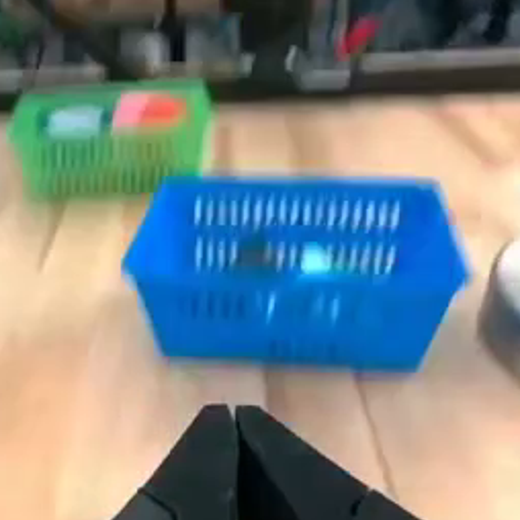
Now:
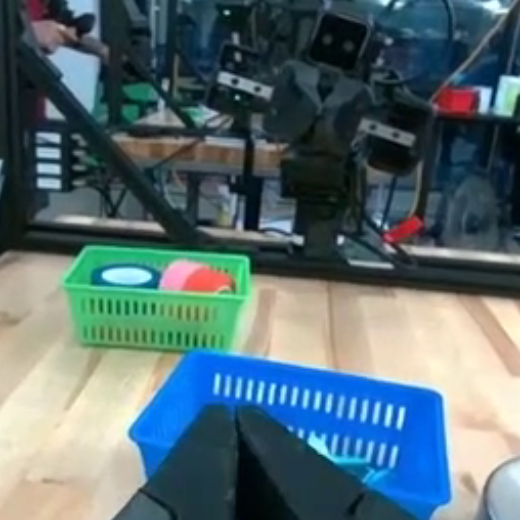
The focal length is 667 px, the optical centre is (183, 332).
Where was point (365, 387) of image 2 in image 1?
[355, 188]
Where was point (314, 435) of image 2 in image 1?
[307, 249]
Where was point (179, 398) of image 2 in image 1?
[162, 227]
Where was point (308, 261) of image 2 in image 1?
[260, 81]
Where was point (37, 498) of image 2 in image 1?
[31, 356]
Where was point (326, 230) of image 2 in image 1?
[276, 44]
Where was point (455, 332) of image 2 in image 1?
[423, 134]
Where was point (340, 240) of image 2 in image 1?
[292, 53]
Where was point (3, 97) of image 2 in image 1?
out of view
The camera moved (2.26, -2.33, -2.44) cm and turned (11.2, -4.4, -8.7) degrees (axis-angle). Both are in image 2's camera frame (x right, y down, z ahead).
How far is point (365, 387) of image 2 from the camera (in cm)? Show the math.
In image 1: (355, 188)
Lens distortion: small
Without the rotation = (355, 188) rotated by (-11.2, 4.4, 8.7) degrees = (417, 350)
Parallax in x = 417 - 365 = 52 px
Pixels from centre = 417 - 183 = 234 px
Depth = (focal length * move right - pixels from centre * move ahead) / parallax = (667 * 2.26 - 234 * (-2.44)) / 52 = (1507.42 - (-570.96)) / 52 = 2078.38 / 52 = 40.0 cm
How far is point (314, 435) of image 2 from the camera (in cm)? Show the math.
In image 1: (307, 249)
Lens distortion: small
Without the rotation = (307, 249) rotated by (-11.2, 4.4, 8.7) degrees = (362, 403)
Parallax in x = 362 - 314 = 48 px
Pixels from centre = 362 - 183 = 179 px
Depth = (focal length * move right - pixels from centre * move ahead) / parallax = (667 * 2.26 - 179 * (-2.44)) / 48 = (1507.42 - (-436.76)) / 48 = 1944.18 / 48 = 40.5 cm
